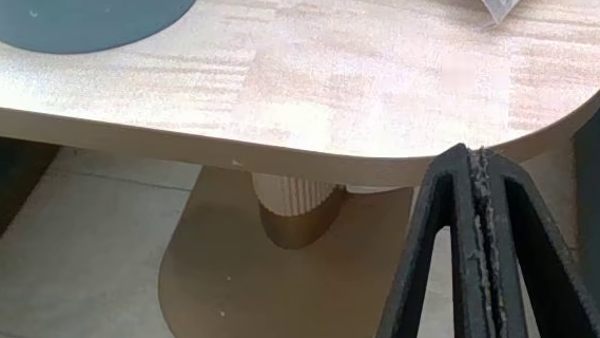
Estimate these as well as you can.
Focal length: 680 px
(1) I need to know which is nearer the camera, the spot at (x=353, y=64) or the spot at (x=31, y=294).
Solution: The spot at (x=353, y=64).
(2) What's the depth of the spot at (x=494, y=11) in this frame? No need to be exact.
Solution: 14 inches.
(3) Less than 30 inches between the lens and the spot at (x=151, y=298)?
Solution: Nope.
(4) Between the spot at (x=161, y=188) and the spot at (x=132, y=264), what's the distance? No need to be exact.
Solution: 6 inches.
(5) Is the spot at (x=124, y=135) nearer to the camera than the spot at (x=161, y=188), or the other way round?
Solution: The spot at (x=124, y=135).
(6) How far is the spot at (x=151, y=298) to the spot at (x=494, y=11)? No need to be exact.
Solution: 32 inches.
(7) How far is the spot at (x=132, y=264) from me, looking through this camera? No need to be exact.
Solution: 43 inches.
